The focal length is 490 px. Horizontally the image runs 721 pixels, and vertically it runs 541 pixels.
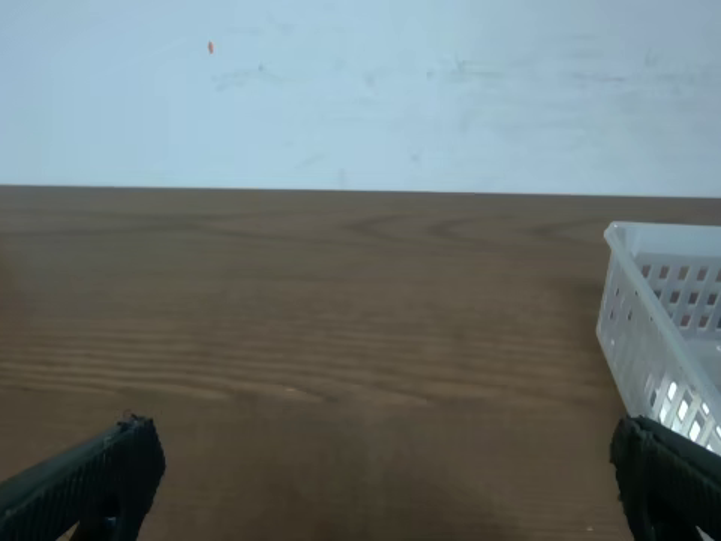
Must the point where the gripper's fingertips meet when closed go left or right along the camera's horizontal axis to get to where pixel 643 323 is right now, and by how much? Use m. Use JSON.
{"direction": "right", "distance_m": 0.165}

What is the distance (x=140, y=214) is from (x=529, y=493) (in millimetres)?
495

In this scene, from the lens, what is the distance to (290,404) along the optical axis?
32.4 cm

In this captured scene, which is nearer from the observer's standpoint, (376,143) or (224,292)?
(224,292)

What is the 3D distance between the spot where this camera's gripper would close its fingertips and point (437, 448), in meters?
0.21

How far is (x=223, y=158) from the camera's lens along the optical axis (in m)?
0.61

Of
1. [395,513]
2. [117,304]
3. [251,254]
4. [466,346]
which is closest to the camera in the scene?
[395,513]

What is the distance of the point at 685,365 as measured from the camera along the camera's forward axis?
0.23m

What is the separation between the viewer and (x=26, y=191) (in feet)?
2.05

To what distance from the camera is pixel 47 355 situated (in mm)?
367

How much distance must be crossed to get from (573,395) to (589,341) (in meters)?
0.07

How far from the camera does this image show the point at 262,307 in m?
0.41

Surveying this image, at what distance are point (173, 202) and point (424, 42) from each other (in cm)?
34.3

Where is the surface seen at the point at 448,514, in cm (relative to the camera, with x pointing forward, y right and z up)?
(25.7, 4.7, -13.0)

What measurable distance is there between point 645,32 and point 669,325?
15.74 inches

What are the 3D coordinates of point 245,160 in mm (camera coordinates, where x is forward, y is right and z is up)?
(605, -140, 135)

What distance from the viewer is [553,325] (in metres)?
0.39

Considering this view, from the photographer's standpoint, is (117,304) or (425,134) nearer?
(117,304)

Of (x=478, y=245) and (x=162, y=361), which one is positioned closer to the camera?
(x=162, y=361)

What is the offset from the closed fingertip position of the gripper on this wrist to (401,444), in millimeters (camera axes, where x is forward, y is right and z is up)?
(201, 22, -72)

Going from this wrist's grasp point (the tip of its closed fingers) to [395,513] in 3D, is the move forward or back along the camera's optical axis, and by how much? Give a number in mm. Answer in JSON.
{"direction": "forward", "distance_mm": 164}

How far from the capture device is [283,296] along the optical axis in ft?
1.40

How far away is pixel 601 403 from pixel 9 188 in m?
0.71

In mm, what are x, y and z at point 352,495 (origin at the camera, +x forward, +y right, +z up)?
(268, -4, -124)

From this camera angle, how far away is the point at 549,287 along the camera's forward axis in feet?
1.43

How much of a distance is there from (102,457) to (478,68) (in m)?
0.55

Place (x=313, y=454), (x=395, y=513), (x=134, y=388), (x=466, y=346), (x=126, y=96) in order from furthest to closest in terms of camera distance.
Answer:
1. (x=126, y=96)
2. (x=466, y=346)
3. (x=134, y=388)
4. (x=313, y=454)
5. (x=395, y=513)
